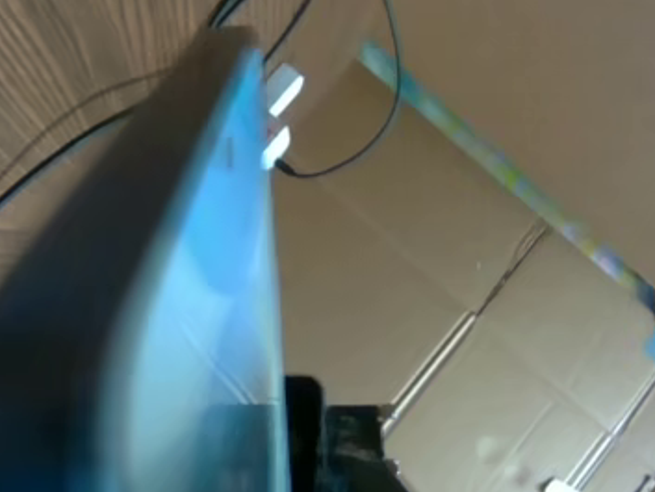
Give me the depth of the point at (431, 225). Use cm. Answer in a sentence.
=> The point at (431, 225) lies at roughly 107.3 cm from the camera.
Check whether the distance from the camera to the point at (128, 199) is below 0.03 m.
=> No
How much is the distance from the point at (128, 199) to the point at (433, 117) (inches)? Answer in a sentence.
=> The point at (128, 199) and the point at (433, 117) sit about 42.1 in from each other.
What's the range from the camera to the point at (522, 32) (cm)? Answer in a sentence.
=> The camera is separated from the point at (522, 32) by 77.2 cm.
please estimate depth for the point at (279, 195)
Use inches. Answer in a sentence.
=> The estimated depth of the point at (279, 195) from the camera is 40.8 in.
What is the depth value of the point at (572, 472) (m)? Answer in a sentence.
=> The point at (572, 472) has a depth from the camera of 1.054 m.
